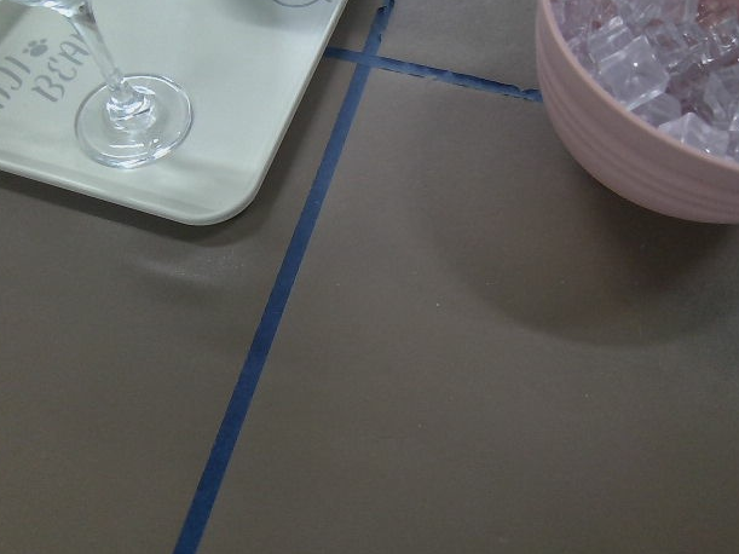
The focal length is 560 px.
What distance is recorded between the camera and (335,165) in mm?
335

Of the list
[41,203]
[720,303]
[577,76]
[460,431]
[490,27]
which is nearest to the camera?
[577,76]

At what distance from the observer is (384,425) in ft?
0.900

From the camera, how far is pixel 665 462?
26.8 cm

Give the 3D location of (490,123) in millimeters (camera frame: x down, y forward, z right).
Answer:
(-94, 347, 75)

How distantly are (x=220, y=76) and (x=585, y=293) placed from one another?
0.258 metres

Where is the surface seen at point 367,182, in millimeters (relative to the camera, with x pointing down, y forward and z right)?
(-56, 330, -1)

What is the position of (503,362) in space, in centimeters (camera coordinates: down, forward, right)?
(4.4, 28.7, 6.9)

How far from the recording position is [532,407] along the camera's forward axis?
0.912 feet

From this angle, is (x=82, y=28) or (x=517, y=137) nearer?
(x=82, y=28)

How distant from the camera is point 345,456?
0.268 metres

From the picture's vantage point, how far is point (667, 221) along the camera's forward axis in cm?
32.0

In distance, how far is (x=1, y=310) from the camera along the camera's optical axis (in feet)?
0.973

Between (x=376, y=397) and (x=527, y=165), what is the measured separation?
0.543 feet

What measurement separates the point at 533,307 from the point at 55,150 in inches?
11.52

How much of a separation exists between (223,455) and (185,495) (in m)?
0.024

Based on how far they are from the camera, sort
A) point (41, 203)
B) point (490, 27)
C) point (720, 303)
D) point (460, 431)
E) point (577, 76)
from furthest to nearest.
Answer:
1. point (490, 27)
2. point (41, 203)
3. point (720, 303)
4. point (460, 431)
5. point (577, 76)

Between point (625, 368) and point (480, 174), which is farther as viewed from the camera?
point (480, 174)

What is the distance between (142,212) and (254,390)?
0.125 m

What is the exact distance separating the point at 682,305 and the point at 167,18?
0.367 m

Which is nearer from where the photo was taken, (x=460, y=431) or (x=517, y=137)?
(x=460, y=431)

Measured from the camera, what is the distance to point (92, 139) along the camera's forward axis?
1.108 ft

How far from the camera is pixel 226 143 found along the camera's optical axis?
0.339 metres
